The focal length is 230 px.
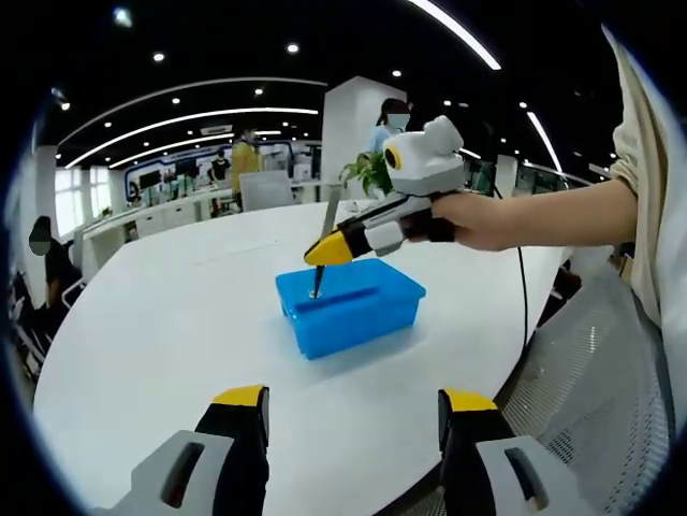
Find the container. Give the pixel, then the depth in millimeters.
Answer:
(354, 312), 231 millimeters

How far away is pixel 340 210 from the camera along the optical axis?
1025mm

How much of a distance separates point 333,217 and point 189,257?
1.634ft

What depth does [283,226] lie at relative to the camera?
731mm

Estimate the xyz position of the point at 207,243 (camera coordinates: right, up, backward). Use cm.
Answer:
(-45.4, 11.2, -58.0)

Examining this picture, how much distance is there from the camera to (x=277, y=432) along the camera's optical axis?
15.5 cm

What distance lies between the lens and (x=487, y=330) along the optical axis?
288 mm

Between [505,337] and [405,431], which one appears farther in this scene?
[505,337]

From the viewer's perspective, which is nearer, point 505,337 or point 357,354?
point 357,354

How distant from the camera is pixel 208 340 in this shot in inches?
9.61

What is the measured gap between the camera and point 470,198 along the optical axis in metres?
0.19

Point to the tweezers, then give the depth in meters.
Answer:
[327, 230], 0.223 meters

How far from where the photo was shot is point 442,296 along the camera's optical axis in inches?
14.65

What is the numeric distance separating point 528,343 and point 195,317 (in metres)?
0.51

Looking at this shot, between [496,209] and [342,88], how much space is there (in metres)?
3.75

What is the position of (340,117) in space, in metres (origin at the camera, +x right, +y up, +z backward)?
(-0.228, 2.452, -2.777)

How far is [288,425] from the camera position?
0.16m

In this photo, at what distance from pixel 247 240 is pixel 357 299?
0.43 metres
